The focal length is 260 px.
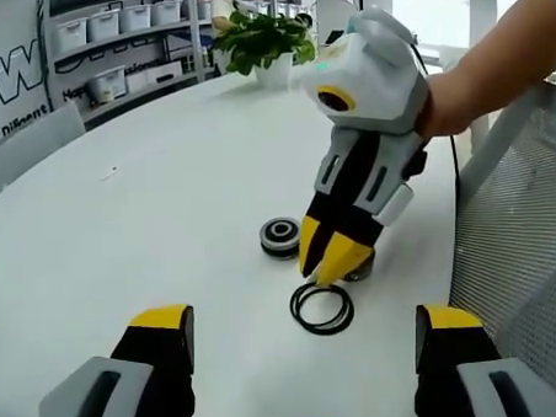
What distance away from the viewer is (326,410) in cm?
13.1

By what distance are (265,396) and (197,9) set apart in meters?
3.072

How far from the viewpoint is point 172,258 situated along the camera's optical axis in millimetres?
258

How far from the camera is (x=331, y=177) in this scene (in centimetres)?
20.7

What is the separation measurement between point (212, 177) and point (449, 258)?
1.086 feet

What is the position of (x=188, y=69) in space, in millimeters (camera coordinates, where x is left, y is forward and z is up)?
(1074, 2553, 1543)

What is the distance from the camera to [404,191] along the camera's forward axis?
0.159 m

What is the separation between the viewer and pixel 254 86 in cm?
93.9

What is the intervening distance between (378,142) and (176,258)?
22.3cm

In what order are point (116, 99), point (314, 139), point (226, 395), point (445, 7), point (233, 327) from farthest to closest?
point (445, 7) > point (116, 99) > point (314, 139) > point (233, 327) > point (226, 395)

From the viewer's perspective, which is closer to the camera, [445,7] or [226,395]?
[226,395]

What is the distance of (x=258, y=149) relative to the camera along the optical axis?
1.463 ft

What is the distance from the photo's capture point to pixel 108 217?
33.3cm

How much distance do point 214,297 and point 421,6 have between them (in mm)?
5751

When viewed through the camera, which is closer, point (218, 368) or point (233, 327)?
point (218, 368)

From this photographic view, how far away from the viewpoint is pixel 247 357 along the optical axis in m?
0.170

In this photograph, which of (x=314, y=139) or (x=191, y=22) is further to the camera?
(x=191, y=22)

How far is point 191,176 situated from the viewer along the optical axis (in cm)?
39.4

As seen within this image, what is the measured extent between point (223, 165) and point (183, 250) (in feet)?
0.602

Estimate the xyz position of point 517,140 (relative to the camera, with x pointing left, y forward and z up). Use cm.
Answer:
(-29.7, 21.5, 8.1)

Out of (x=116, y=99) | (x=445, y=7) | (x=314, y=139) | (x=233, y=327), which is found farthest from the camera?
(x=445, y=7)

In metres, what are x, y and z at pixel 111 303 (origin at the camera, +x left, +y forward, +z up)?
(0.173, 0.214, -0.098)

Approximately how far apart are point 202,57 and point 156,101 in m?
1.721
